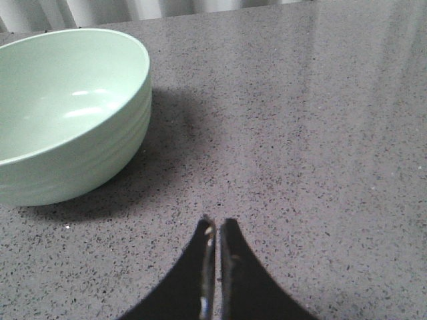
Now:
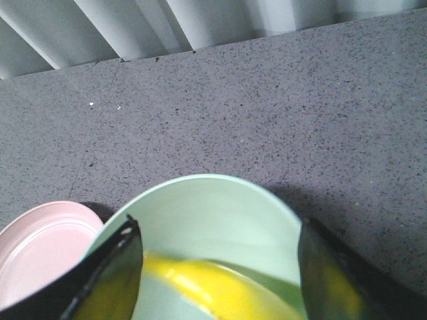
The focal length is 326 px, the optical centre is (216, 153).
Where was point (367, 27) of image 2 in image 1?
[208, 15]
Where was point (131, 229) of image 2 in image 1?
on the gripper
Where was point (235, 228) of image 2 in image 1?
[88, 89]
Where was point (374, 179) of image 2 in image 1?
[199, 79]
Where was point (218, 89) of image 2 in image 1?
hidden
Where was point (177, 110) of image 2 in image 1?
hidden
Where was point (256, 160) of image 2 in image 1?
hidden
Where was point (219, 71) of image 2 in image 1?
hidden
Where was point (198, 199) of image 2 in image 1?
[57, 56]
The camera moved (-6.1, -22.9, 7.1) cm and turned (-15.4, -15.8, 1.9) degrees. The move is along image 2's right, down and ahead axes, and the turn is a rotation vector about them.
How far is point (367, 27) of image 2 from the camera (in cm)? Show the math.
In image 1: (208, 15)
Lens distortion: small
With the camera's turn undone = (208, 15) rotated by (15.4, 15.8, -1.9) degrees = (300, -114)
Parallax in y = -114 - 27 = -141 px
Pixels from centre = -114 - 153 = -267 px
Depth = (focal length * move down - pixels from centre * move ahead) / parallax = (326 * (-22.9) - (-267) * 7.1) / (-141) = (-7465.4 - (-1895.7)) / (-141) = -5569.7 / (-141) = 39.5 cm
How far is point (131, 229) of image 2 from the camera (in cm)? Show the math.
In image 1: it moves with the camera, so can't triangulate
Depth: about 10.7 cm
